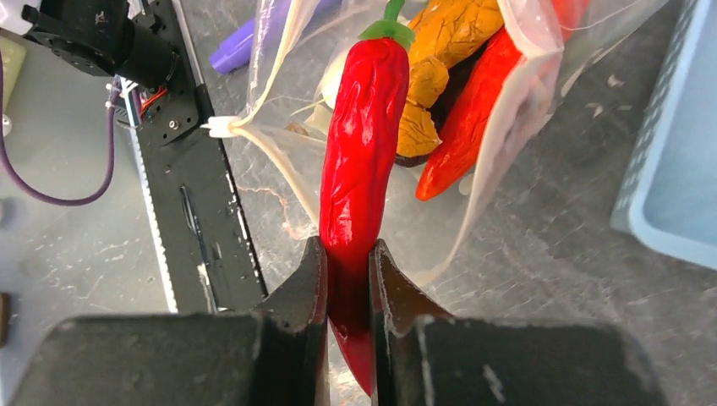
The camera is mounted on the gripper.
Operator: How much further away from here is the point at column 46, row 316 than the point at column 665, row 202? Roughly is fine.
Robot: roughly 24 cm
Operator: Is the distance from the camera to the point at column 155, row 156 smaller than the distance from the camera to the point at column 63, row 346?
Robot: no
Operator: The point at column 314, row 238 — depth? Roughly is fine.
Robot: roughly 13 cm
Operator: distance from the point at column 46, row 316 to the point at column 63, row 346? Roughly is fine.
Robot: roughly 63 cm
